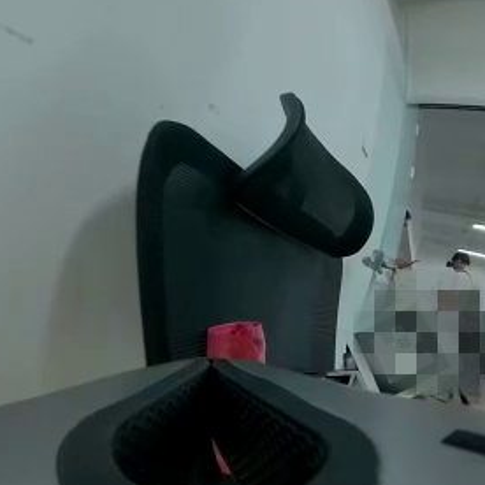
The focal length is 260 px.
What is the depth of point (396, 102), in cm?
124.9
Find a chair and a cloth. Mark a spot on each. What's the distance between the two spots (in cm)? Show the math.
Chair: at (232, 264), depth: about 33.1 cm
Cloth: at (236, 341), depth: about 25.7 cm
Offset in the image plane: about 7.0 cm
Depth offset = 33.1 - 25.7 = 7.4 cm
Total distance = sqrt(offset in the image plane^2 + depth offset^2) = sqrt(7.0^2 + 7.4^2) = 10.2 cm
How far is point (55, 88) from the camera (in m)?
0.238
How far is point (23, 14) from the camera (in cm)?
19.6
